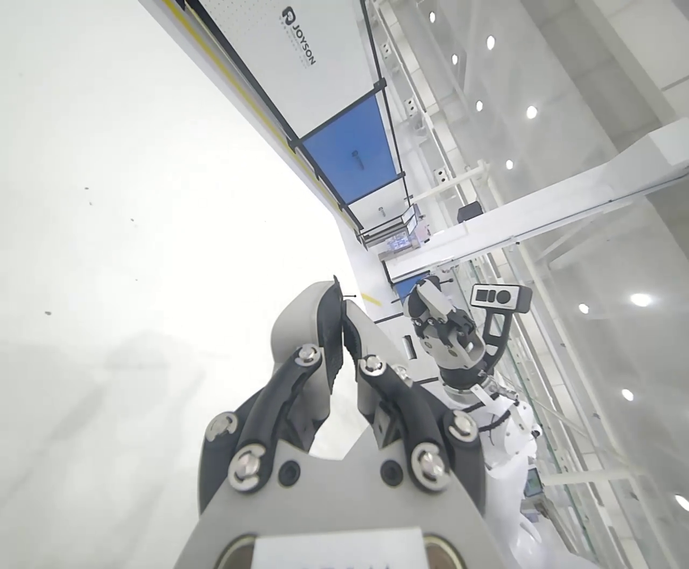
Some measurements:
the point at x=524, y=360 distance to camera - 15.6 feet
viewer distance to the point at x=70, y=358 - 0.4 feet
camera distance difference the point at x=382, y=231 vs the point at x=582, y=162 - 4.9 feet
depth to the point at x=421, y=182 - 15.4 feet
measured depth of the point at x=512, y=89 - 11.1 feet
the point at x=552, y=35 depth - 8.5 feet
